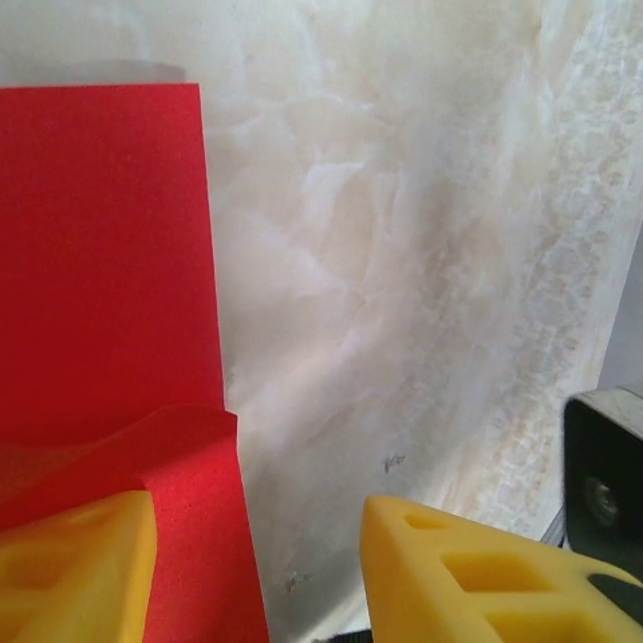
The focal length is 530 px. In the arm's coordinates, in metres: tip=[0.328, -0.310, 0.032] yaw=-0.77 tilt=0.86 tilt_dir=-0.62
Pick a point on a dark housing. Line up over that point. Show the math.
Dark housing: pixel (631, 489)
Going straight down, the gripper lands at: (206, 488)
Gap right in the picture: about 0.047 m
Gap up in the picture: about 0.004 m
Picture right, in the arm's axes = (cos(yaw), sin(yaw)) = (cos(-0.77), sin(-0.77)) = (0.718, -0.696)
Picture up, in the arm's axes = (-sin(yaw), cos(yaw)) = (0.696, 0.718)
Move = gap right * picture right + gap up * picture up = 0.047 * (0.718, -0.696) + 0.004 * (0.696, 0.718) = (0.037, -0.030) m
Goal = tip + move = (0.328, -0.310) + (0.037, -0.030) = (0.365, -0.340) m
Length of the move = sqrt(0.037^2 + (-0.030)^2) = 0.048 m
Lined up already (within 0.02 m)? 0.048 >= 0.02, so no
